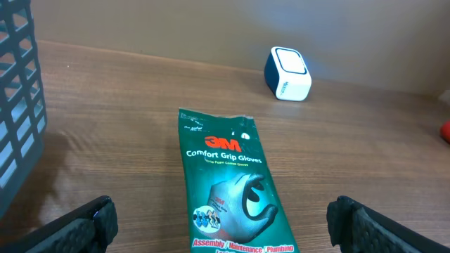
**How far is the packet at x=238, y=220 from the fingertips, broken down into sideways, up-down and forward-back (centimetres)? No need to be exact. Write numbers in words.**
One centimetre to the right / thirteen centimetres down / eleven centimetres forward.

